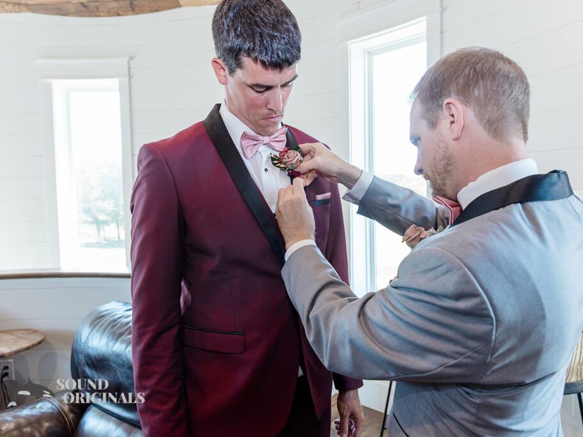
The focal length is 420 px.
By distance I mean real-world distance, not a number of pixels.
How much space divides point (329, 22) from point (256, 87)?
2.20 meters

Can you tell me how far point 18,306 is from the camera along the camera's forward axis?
9.63 ft

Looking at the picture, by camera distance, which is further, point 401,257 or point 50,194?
point 50,194

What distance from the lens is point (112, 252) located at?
420cm

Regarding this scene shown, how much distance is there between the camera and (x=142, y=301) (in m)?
1.07

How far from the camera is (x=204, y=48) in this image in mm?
3672

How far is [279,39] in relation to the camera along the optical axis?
3.59ft

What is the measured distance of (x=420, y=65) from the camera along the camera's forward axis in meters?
2.83

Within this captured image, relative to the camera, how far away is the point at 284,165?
4.03ft

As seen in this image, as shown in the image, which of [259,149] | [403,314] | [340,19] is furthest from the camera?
[340,19]

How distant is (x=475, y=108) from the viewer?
86 centimetres

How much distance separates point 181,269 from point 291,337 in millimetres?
357

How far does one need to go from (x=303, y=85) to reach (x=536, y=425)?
278 cm

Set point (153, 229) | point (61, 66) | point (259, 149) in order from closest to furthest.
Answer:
point (153, 229) < point (259, 149) < point (61, 66)

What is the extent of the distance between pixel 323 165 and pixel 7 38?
3813mm

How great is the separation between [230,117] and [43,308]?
8.17ft

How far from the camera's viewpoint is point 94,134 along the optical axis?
408 cm

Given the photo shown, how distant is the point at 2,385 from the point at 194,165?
2.78 m

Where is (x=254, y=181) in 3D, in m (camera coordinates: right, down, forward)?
(-0.10, -0.10, 1.18)

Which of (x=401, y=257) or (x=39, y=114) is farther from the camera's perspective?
(x=39, y=114)

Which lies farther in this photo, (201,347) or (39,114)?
(39,114)

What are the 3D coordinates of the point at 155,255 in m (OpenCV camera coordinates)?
(-0.34, 0.09, 1.05)

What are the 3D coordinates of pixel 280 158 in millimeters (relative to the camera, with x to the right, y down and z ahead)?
(-31, -175, 1235)
